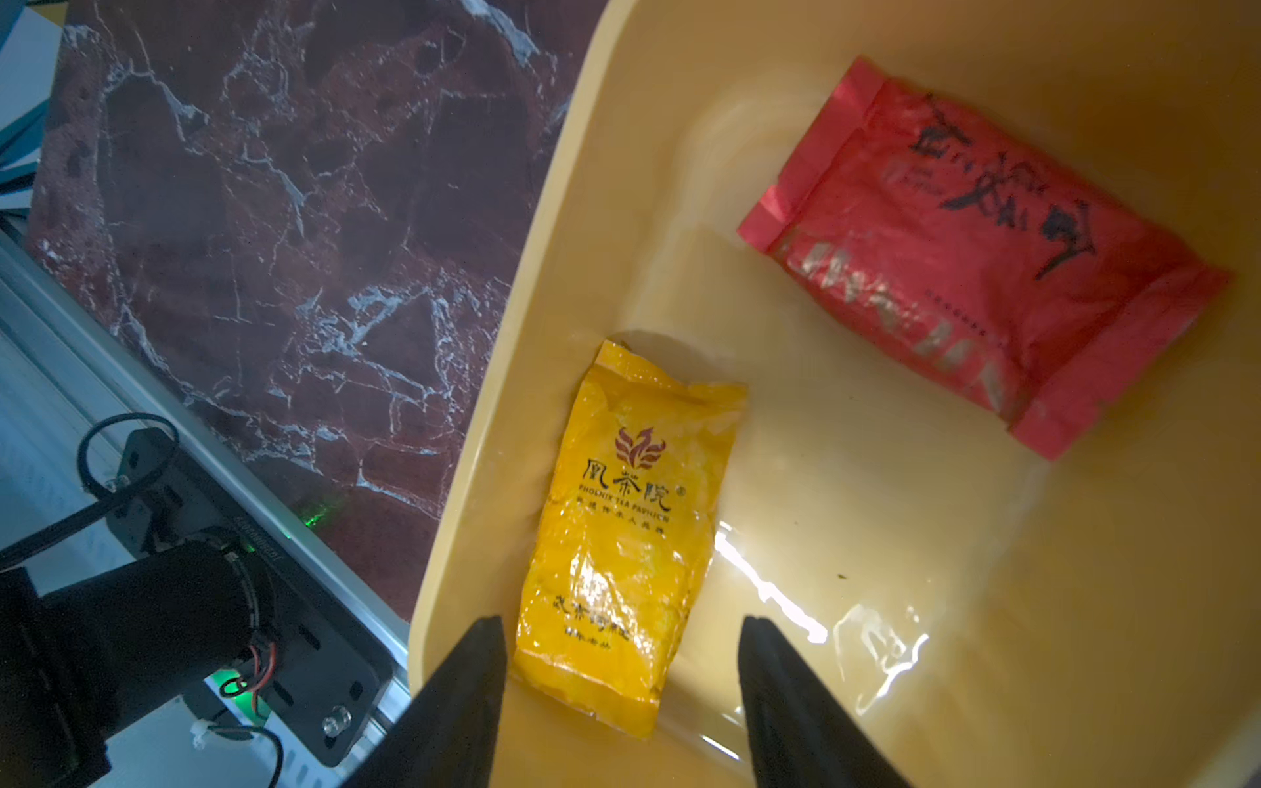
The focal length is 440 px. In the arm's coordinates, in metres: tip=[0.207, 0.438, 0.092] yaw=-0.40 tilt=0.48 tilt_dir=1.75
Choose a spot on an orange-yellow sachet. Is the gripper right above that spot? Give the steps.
Orange-yellow sachet: at (628, 538)
Spot straight below the gripper: (661, 553)
Offset right in the image: about -0.010 m
Offset up in the image: about 0.003 m
Image right, in the arm's axes = (cos(yaw), sin(yaw)) = (cos(-0.40), sin(-0.40)) = (0.921, -0.389)
Image up, in the arm's axes = (-sin(yaw), cos(yaw)) = (0.389, 0.921)
Move = offset right * image right + offset up * image up = -0.010 * (0.921, -0.389) + 0.003 * (0.389, 0.921) = (-0.008, 0.007) m
New position = tip + move = (0.207, 0.438) + (-0.008, 0.007) = (0.199, 0.445) m
Distance to move = sqrt((-0.008)^2 + 0.007^2) = 0.011 m
Lined up (within 0.02 m)? 0.011 < 0.02, so yes
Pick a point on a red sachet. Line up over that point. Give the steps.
Red sachet: at (982, 252)
Spot straight below the gripper: (661, 553)
Offset right in the image: about 0.077 m
Offset up in the image: about 0.082 m
Image right, in the arm's axes = (cos(yaw), sin(yaw)) = (cos(-0.40), sin(-0.40)) = (0.921, -0.389)
Image up, in the arm's axes = (-sin(yaw), cos(yaw)) = (0.389, 0.921)
Move = offset right * image right + offset up * image up = 0.077 * (0.921, -0.389) + 0.082 * (0.389, 0.921) = (0.103, 0.046) m
New position = tip + move = (0.207, 0.438) + (0.103, 0.046) = (0.310, 0.484) m
Distance to move = sqrt(0.103^2 + 0.046^2) = 0.113 m
Lined up to begin with (within 0.02 m)? 0.113 >= 0.02, so no
